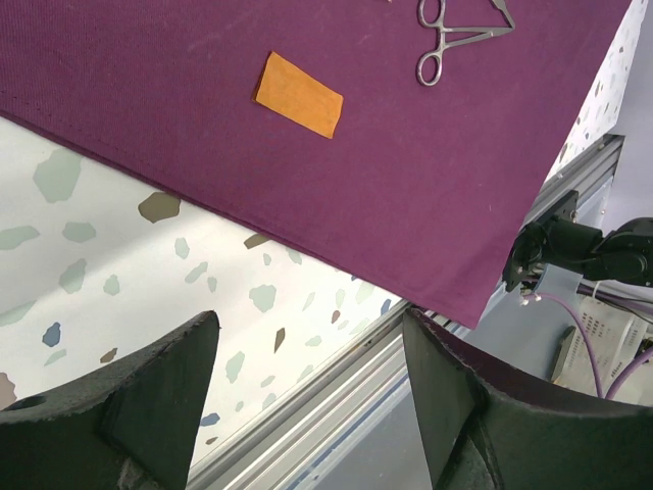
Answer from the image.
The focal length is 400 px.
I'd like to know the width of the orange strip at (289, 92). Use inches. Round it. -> Maybe 1 inch.
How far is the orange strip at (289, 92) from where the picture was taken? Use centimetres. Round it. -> About 20 centimetres from the camera.
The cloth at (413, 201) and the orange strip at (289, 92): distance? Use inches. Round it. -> Looks like 6 inches.
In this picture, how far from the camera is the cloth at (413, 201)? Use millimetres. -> It's roughly 312 millimetres from the lens.
